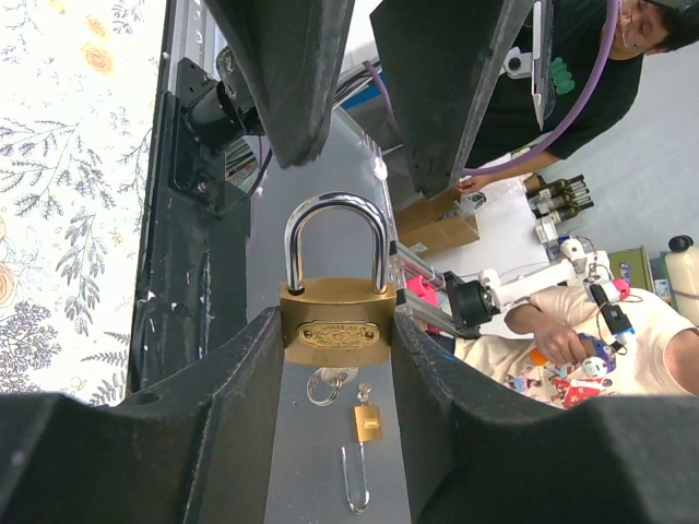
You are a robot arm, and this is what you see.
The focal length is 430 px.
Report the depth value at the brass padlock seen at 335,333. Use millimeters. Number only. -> 139
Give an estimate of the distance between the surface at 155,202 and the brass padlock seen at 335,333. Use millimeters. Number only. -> 348
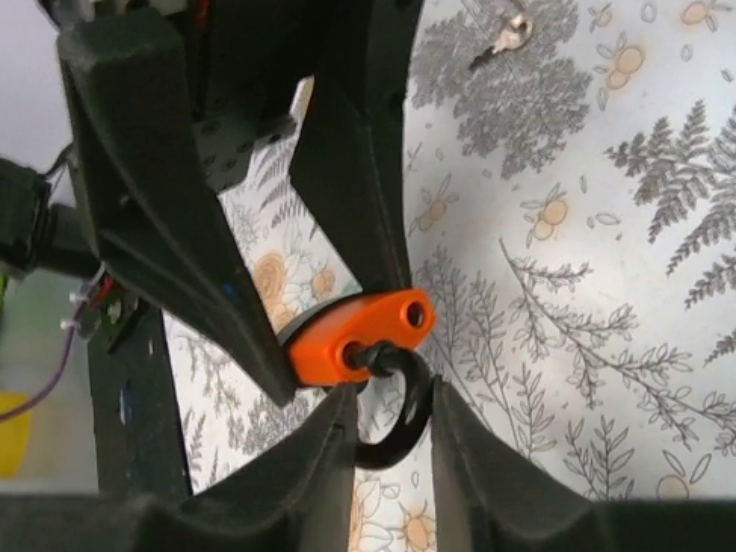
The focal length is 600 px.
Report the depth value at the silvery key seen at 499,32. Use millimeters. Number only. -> 268
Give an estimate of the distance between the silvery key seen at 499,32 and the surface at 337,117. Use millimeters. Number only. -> 118
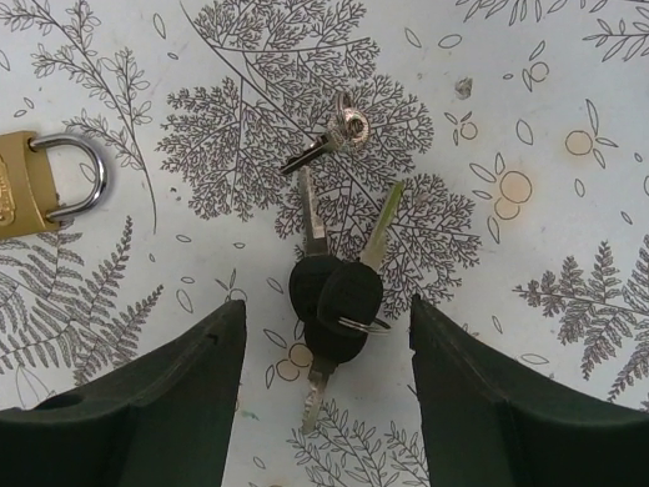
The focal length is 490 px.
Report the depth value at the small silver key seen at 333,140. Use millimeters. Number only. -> 169
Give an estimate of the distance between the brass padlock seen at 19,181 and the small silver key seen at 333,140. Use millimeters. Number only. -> 113
